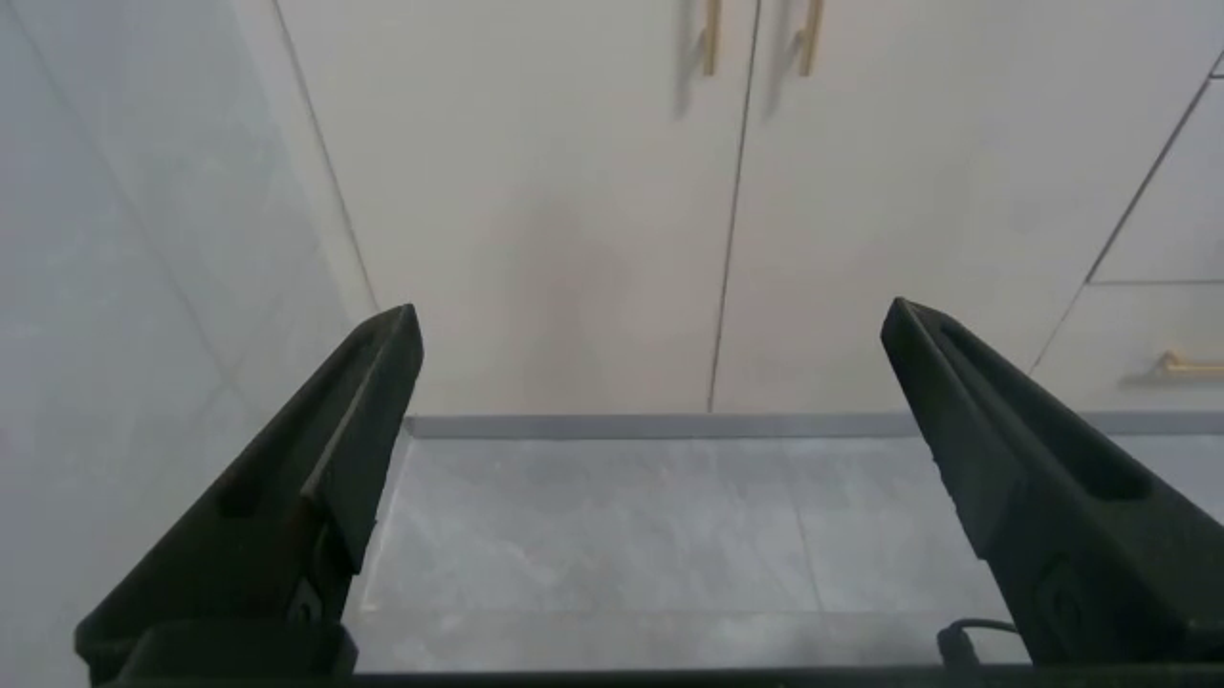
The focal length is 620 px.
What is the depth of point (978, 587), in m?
0.75
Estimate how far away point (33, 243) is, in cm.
34.2
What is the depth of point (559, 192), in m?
0.59
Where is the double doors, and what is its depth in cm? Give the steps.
Location: (572, 211)
Edge pixels: (349, 207), (1123, 207)
Span in the image = 1123 - 349 = 774 px
True span: about 76.5 cm
Depth = focal length * true span / span in the image = 620 * 76.5 / 774 = 61.3 cm
